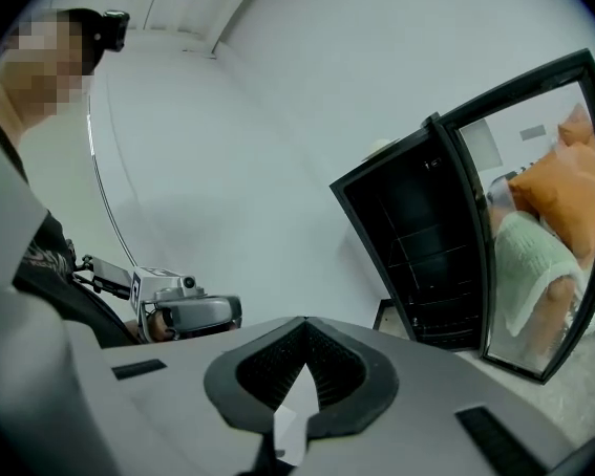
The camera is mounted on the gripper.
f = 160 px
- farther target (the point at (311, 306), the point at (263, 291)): the point at (311, 306)
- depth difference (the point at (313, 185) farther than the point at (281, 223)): 0.29 m
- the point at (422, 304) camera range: 0.65 m
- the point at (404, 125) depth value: 0.62 m
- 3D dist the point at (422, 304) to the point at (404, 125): 0.94 m
